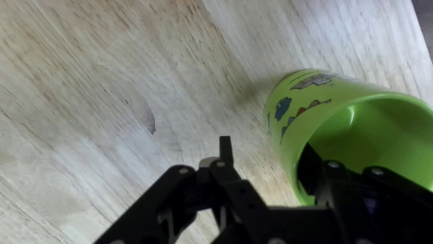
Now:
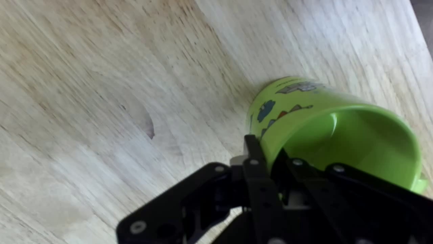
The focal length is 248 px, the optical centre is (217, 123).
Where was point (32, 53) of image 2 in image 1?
[40, 44]
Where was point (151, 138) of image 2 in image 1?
[152, 133]
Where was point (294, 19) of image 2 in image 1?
[299, 22]
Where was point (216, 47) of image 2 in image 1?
[220, 46]
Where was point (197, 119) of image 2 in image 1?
[198, 117]
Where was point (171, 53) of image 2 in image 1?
[176, 50]
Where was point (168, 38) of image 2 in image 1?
[173, 36]
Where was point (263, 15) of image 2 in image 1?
[267, 16]
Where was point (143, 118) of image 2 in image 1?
[145, 113]
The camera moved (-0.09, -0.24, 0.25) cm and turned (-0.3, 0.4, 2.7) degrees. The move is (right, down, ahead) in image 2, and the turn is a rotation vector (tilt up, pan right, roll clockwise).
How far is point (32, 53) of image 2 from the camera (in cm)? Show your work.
In image 1: (40, 44)
Lens distortion: small
Corrected for the turn = (40, 44) rotated by (0.3, -0.4, -2.7) degrees = (33, 51)
Parallax in y = 51 − 53 = -2 px, too small to triangulate
Depth by eye ≈ 20.0 cm
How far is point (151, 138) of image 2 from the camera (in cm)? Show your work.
In image 1: (152, 133)
Lens distortion: small
Corrected for the turn = (152, 133) rotated by (0.3, -0.4, -2.7) degrees = (151, 135)
Parallax in y = 135 − 138 = -3 px, too small to triangulate
Depth by eye ≈ 22.8 cm
